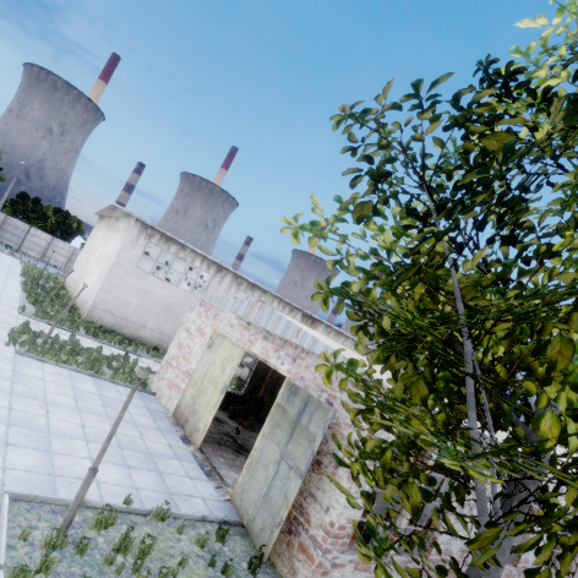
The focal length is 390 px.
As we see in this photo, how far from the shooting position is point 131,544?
7.05 meters

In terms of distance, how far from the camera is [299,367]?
11591 millimetres

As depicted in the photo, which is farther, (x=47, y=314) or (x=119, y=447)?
(x=47, y=314)

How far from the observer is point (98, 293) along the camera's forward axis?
83.9 feet

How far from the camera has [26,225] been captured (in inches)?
1956

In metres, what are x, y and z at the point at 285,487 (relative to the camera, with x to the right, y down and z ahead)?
(-0.09, 4.86, 9.44)

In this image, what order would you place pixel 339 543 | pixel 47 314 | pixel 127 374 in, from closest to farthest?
1. pixel 339 543
2. pixel 127 374
3. pixel 47 314

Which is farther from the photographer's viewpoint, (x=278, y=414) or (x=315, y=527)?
(x=278, y=414)

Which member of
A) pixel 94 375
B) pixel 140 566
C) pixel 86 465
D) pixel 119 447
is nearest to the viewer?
pixel 140 566

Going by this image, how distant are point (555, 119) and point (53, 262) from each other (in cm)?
6047

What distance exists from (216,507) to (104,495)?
10.5 ft

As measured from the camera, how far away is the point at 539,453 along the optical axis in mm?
3359

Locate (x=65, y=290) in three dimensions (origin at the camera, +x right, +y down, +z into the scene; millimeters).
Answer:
(-21173, 216, 35960)

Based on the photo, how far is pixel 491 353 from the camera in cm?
334

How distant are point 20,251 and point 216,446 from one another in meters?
48.3

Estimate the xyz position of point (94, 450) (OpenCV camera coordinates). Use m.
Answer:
(-5.31, 4.41, 10.33)

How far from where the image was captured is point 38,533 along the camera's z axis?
660cm

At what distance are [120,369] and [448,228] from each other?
1987cm

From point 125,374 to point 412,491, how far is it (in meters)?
17.0

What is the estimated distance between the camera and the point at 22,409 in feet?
34.5

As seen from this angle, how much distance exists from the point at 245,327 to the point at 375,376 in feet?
21.5

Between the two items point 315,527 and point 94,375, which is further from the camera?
point 94,375

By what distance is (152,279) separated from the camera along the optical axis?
2746 centimetres
